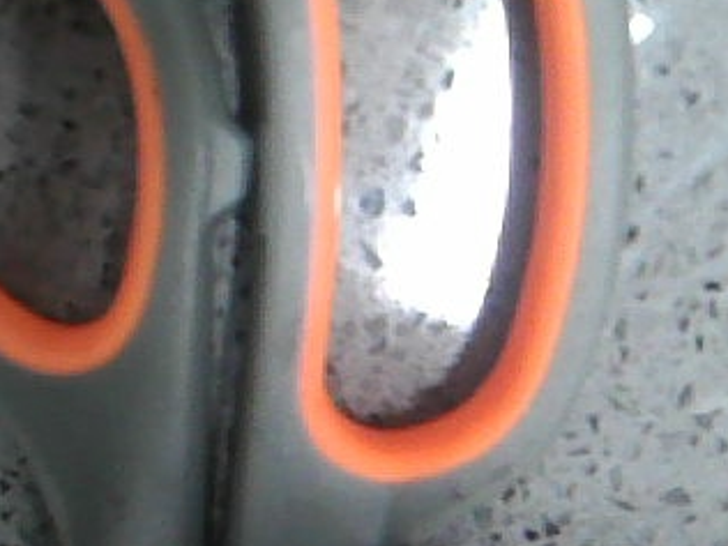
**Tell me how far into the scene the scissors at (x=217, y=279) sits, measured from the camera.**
Roughly 4.4 in

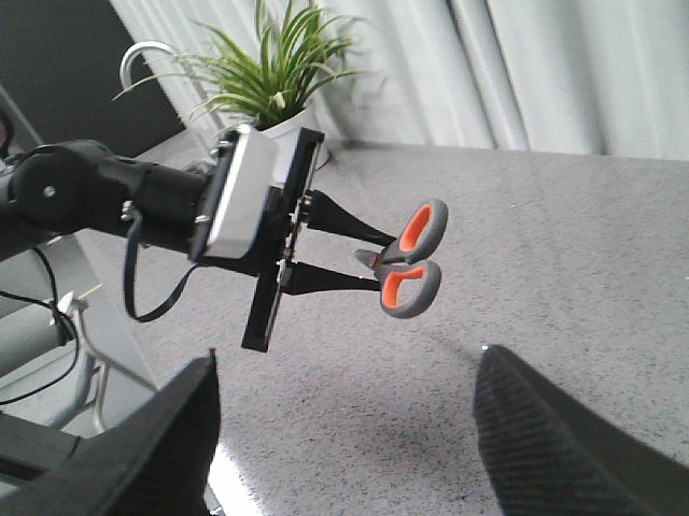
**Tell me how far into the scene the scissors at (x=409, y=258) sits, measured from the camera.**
Roughly 13.3 in

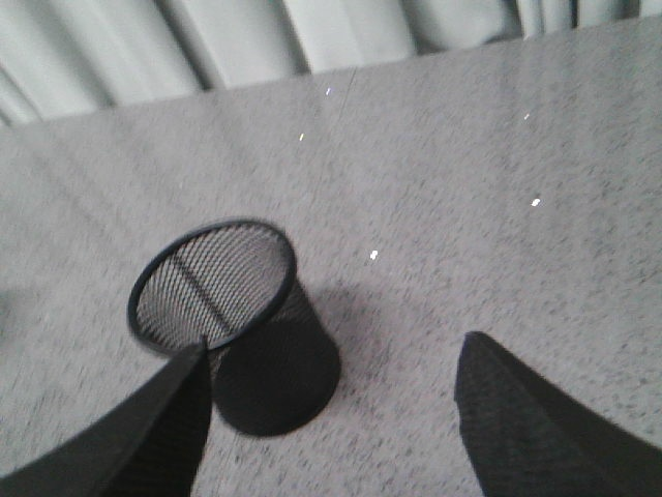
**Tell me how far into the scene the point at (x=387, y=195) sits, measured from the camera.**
Roughly 16.6 in

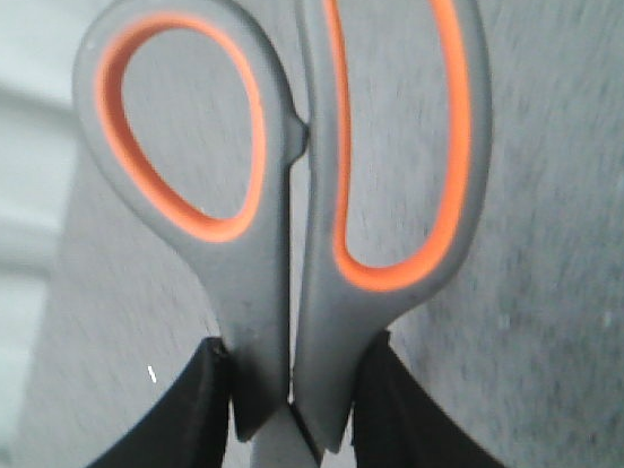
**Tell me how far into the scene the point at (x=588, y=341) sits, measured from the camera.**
Roughly 9.3 in

